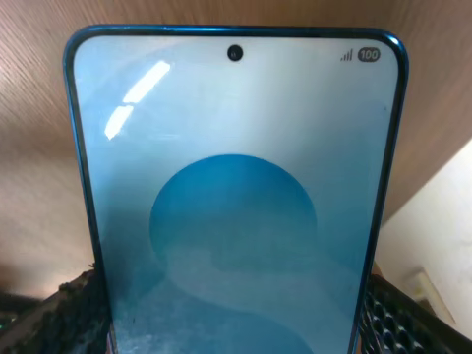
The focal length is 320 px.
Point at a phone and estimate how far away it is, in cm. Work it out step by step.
Pixel: (236, 118)
Edge pixels: (84, 189), (385, 189)
Size in the image = 385 - 84 = 301 px
Actual size ≈ 7.6 cm
Distance = focal length * actual size / size in the image = 320 * 7.6 / 301 = 8.1 cm
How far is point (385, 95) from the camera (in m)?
0.07
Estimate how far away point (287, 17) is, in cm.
20.4
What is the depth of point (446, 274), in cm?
67.7
